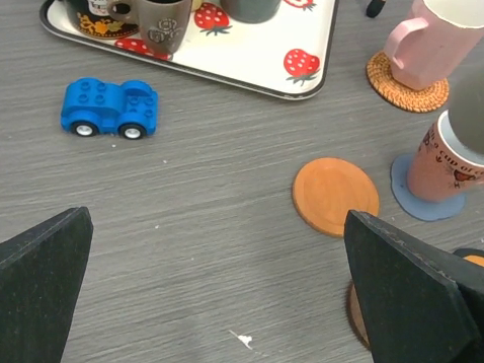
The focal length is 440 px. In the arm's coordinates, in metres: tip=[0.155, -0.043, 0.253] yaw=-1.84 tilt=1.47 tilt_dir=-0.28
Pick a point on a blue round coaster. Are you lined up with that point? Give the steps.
Blue round coaster: at (425, 210)
Spot straight below the gripper: (183, 356)
Offset right in the picture ≈ 0.244 m
Offset up in the picture ≈ 0.144 m
Picture right, in the arm's axes = (cos(yaw), sin(yaw)) = (cos(-1.84), sin(-1.84)) = (-0.266, -0.964)
Picture up, in the arm's axes = (-sin(yaw), cos(yaw)) = (0.964, -0.266)
Move = offset right · picture right + offset up · picture up = 0.244 · (-0.266, -0.964) + 0.144 · (0.964, -0.266) = (0.074, -0.274) m
New position = tip + move = (0.155, -0.043) + (0.074, -0.274) = (0.229, -0.317) m
Length of the move = √(0.074² + (-0.274)²) = 0.284 m
Lined up (within 0.02 m)? 0.284 ≥ 0.02, so no
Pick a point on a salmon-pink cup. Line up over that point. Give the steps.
Salmon-pink cup: at (434, 38)
Spot straight below the gripper: (183, 356)
Offset right in the picture ≈ 0.248 m
Offset up in the picture ≈ 0.300 m
Picture right, in the arm's axes = (cos(yaw), sin(yaw)) = (cos(-1.84), sin(-1.84)) = (-0.266, -0.964)
Picture up, in the arm's axes = (-sin(yaw), cos(yaw)) = (0.964, -0.266)
Move = offset right · picture right + offset up · picture up = 0.248 · (-0.266, -0.964) + 0.300 · (0.964, -0.266) = (0.223, -0.319) m
New position = tip + move = (0.155, -0.043) + (0.223, -0.319) = (0.378, -0.362) m
Length of the move = √(0.223² + (-0.319)²) = 0.389 m
Lined up to begin with (within 0.02 m)? 0.389 ≥ 0.02, so no
